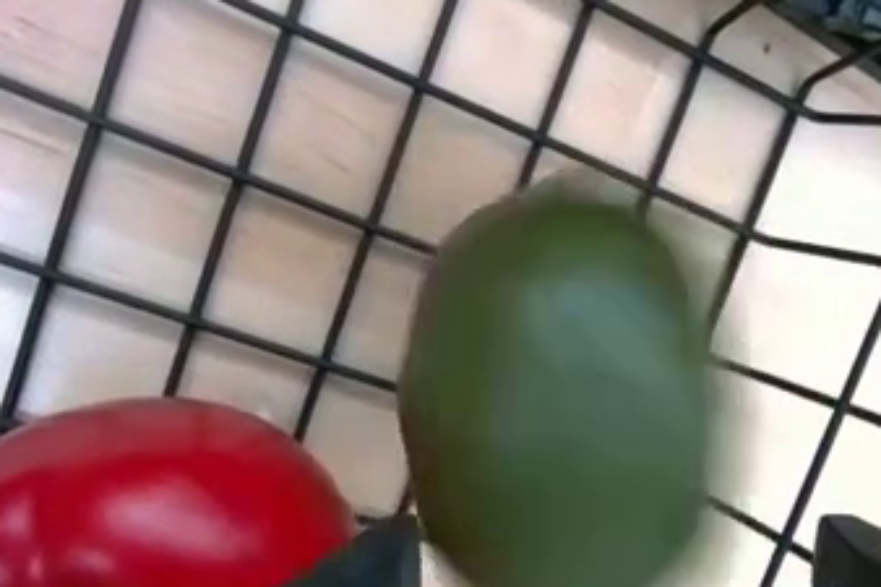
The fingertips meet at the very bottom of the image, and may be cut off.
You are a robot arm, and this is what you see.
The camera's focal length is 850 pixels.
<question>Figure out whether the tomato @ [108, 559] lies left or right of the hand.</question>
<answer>I'm going with left.</answer>
